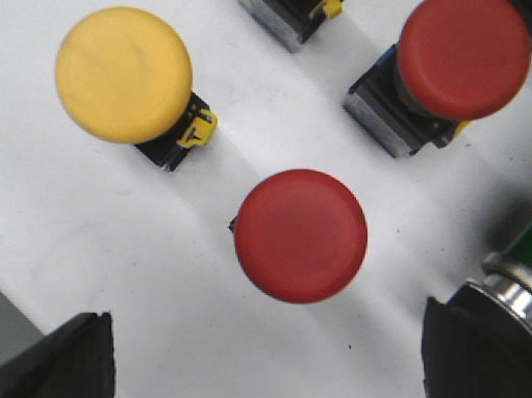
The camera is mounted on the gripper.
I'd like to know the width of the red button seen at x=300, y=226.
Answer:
Approximately 1.5 in.
